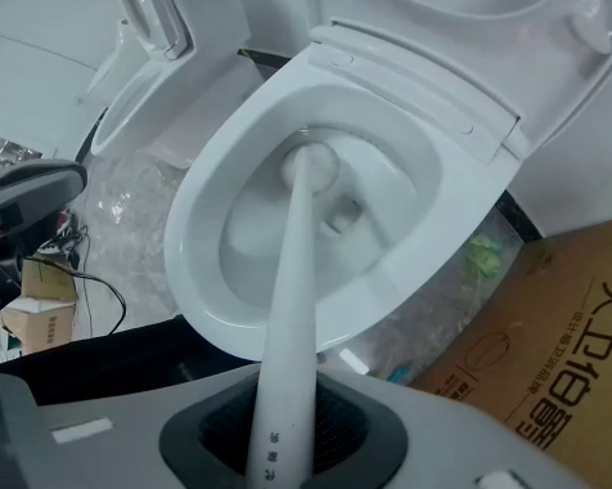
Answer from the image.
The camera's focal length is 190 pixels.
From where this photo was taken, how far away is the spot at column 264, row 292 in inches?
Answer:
13.4 in
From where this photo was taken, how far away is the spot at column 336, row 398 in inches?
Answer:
2.4 in
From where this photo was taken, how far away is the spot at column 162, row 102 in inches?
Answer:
18.8 in
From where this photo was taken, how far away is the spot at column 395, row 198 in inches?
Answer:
14.0 in
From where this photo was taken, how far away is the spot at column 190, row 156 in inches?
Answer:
29.9 in
